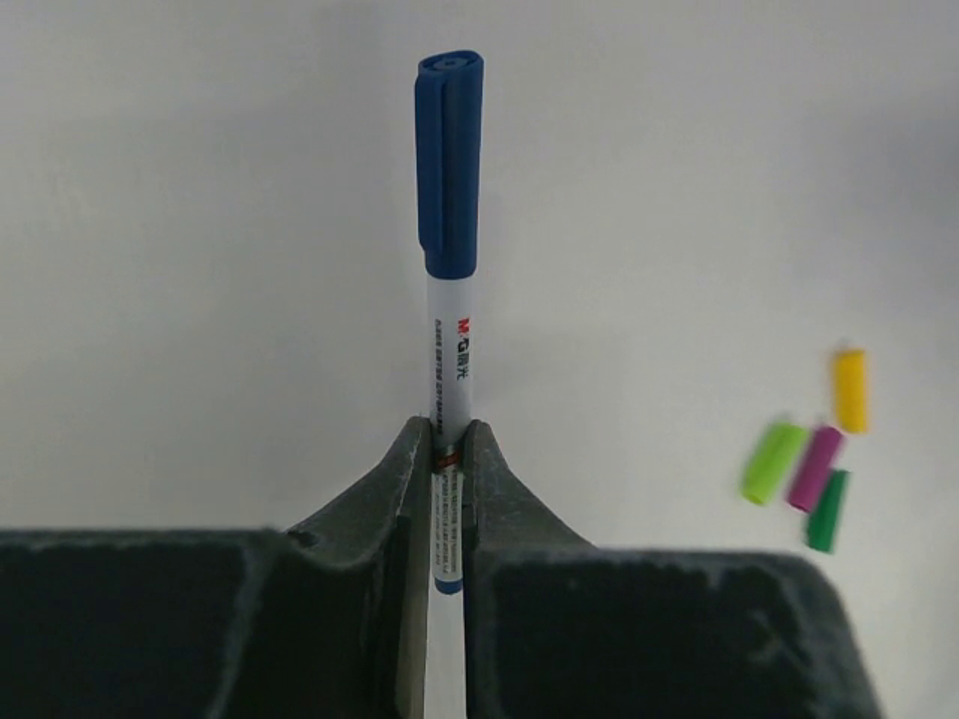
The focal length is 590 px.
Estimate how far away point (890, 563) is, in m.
0.329
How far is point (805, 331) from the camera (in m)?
0.277
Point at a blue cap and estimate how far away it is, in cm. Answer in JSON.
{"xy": [451, 75], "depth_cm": 9.7}
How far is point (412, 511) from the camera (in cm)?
9.9
